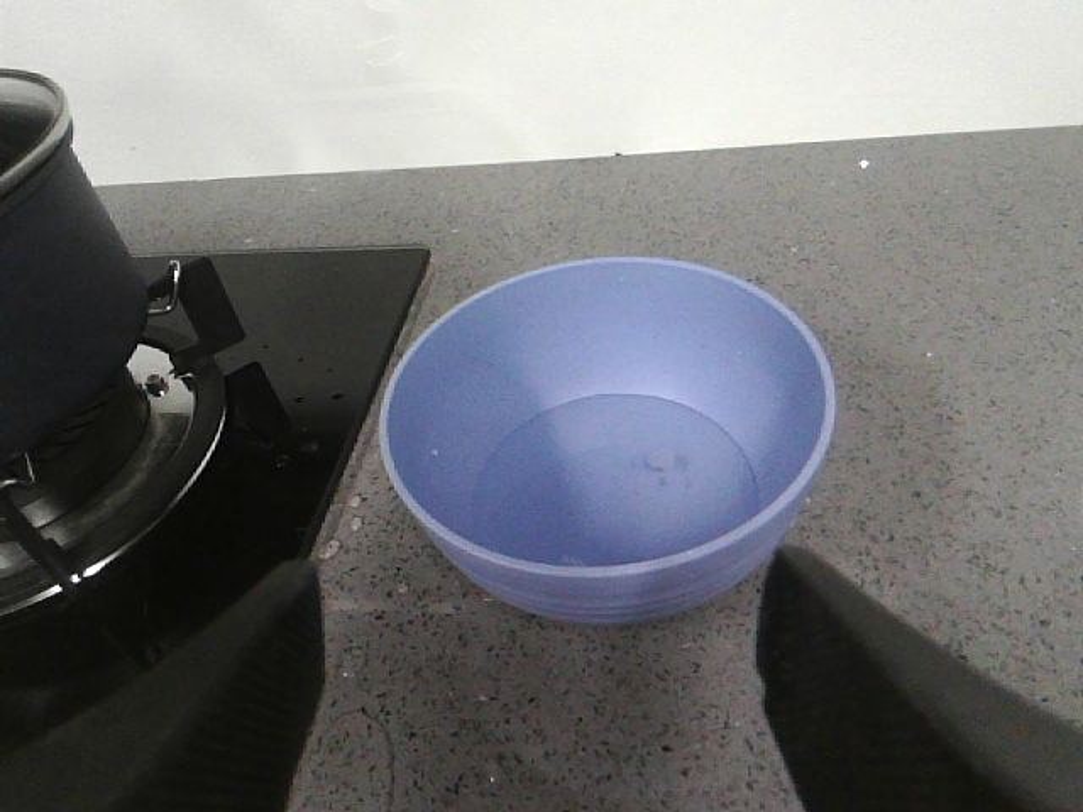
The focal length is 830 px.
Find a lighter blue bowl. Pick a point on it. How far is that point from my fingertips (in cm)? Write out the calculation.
Where the fingertips would meet: pixel (552, 613), depth ≈ 11.7 cm
Lighter blue bowl: pixel (606, 430), depth ≈ 34.1 cm
Forward = object depth − fingertip depth = 34.1 − 11.7 = 22.4 cm
Right of the fingertips ≈ 2.3 cm
Down from the fingertips ≈ -1.4 cm
Distance = √(forward² + right² + down²) = √(22.4² + 2.3² + (-1.4)²) = 22.6 cm
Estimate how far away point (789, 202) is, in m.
0.478
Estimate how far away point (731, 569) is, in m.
0.236
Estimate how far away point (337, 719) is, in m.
0.280
